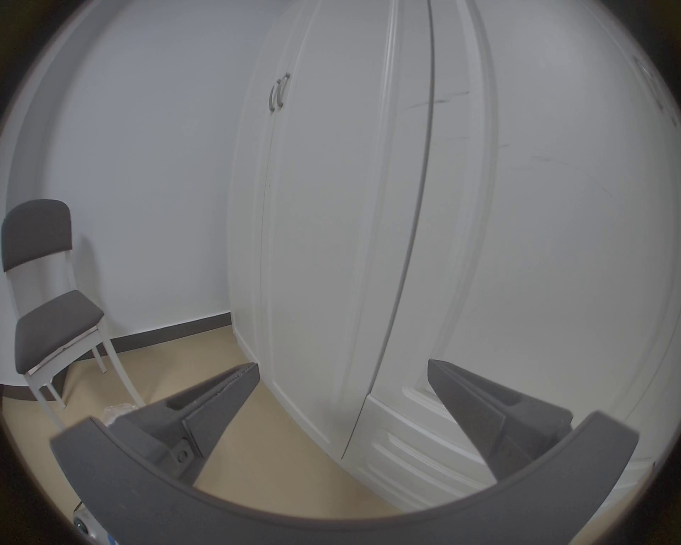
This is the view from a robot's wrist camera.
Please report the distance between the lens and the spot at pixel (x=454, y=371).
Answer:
about 0.071 m
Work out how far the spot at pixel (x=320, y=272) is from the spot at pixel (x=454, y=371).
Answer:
about 0.272 m
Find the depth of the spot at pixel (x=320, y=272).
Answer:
about 0.324 m
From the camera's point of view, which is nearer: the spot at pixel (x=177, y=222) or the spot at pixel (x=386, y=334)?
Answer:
the spot at pixel (x=386, y=334)
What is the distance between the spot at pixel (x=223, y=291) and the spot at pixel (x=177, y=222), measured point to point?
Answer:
about 0.467 m
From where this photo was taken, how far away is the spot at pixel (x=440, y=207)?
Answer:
about 0.177 m
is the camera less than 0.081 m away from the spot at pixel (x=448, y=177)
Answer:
no
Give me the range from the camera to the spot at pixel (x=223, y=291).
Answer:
about 0.976 m
